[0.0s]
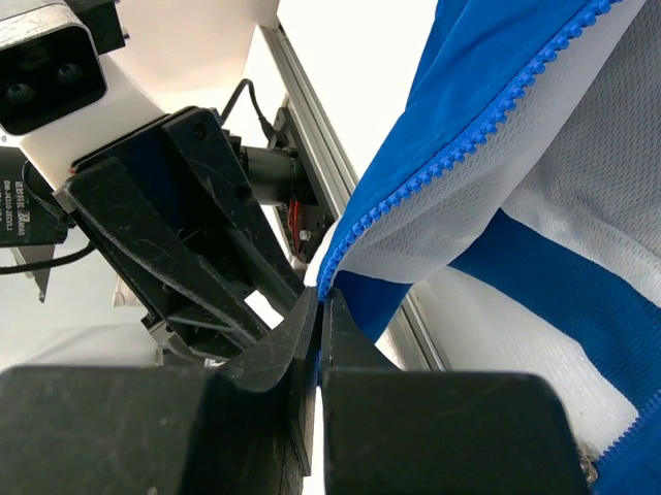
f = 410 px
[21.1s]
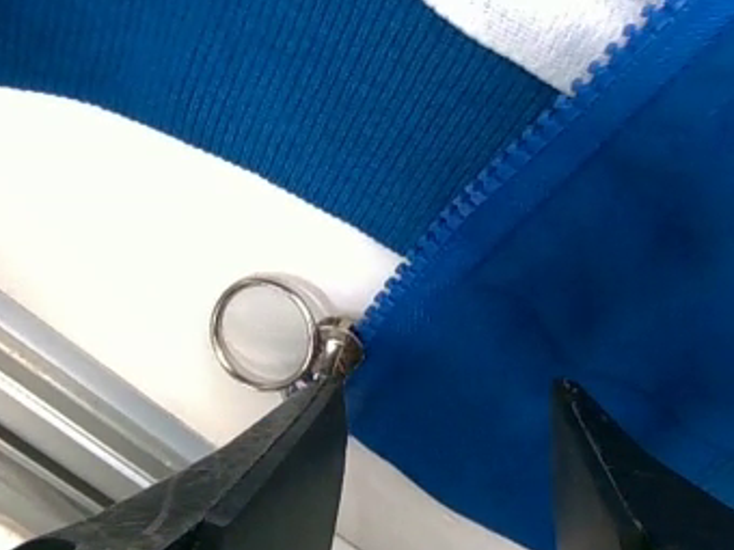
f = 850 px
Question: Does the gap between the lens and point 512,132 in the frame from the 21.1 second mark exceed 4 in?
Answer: yes

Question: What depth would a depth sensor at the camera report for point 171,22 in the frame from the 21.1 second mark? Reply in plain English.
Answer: 5.4 in, roughly.

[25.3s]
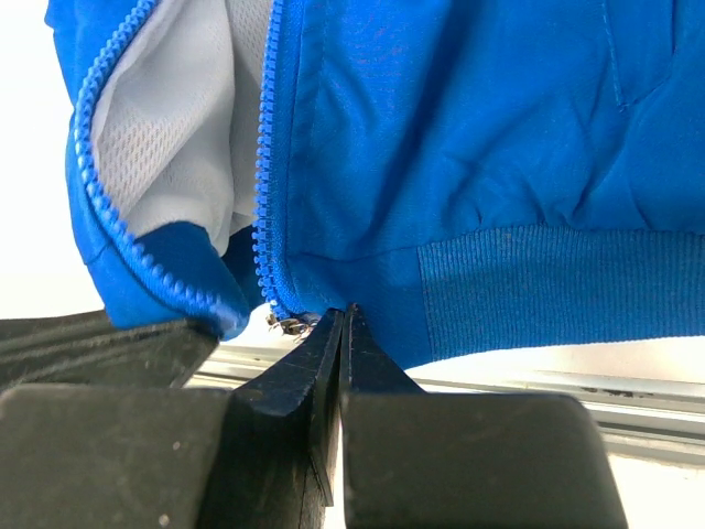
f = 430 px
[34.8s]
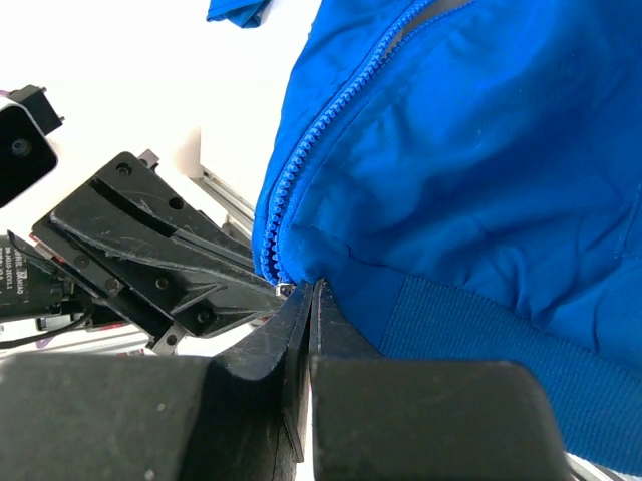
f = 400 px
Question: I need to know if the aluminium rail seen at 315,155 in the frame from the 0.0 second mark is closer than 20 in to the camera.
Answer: yes

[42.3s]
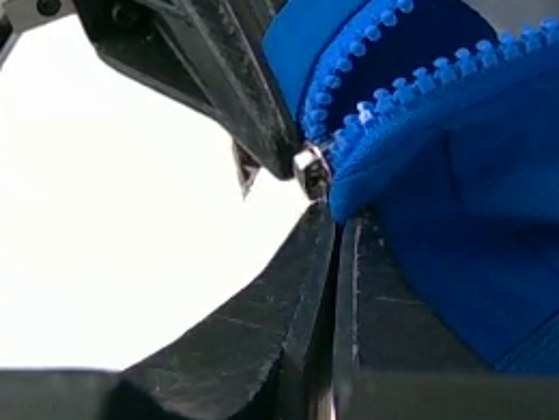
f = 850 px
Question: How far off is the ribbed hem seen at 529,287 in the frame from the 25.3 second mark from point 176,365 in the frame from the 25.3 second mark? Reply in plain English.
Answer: 4.7 in

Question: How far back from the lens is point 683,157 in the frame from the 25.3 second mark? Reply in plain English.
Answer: 5.4 in or so.

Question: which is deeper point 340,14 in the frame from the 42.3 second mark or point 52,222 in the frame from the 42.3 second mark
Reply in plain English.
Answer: It would be point 52,222 in the frame from the 42.3 second mark.

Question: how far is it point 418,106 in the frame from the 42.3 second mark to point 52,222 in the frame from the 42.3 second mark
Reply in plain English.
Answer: About 22.9 in.

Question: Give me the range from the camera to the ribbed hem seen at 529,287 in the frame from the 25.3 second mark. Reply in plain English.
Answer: Its depth is about 6.1 in.

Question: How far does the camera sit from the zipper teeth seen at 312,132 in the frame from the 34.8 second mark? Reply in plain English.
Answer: Maybe 6.0 in.

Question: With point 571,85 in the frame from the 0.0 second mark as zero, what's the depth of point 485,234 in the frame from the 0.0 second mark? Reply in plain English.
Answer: Point 485,234 in the frame from the 0.0 second mark is 3.6 in farther back.

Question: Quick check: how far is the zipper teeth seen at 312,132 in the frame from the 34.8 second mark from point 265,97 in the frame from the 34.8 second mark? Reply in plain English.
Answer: Just about 13.3 in.

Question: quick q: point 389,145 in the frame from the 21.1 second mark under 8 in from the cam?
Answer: yes

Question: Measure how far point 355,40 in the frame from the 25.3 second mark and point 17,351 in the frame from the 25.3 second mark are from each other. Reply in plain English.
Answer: Around 5.8 in, point to point.

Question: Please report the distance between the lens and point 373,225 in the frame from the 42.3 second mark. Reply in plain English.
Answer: Roughly 5.2 in from the viewpoint.

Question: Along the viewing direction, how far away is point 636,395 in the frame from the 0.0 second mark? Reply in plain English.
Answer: About 6.0 in from the camera.

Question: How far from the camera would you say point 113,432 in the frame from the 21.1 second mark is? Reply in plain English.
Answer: 6.7 in, roughly.

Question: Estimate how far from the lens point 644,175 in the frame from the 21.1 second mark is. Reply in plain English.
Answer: Approximately 5.3 in.

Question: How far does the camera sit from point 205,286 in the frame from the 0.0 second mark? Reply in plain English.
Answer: Looks like 6.4 in.

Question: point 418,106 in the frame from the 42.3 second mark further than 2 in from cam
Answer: yes

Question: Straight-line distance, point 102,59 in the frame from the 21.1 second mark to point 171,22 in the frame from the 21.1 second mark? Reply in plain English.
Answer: Around 0.5 in, point to point.

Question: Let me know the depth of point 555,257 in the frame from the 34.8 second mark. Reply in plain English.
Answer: Point 555,257 in the frame from the 34.8 second mark sits about 5.8 in away.

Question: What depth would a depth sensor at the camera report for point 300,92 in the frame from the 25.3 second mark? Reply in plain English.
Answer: Roughly 6.4 in from the viewpoint.

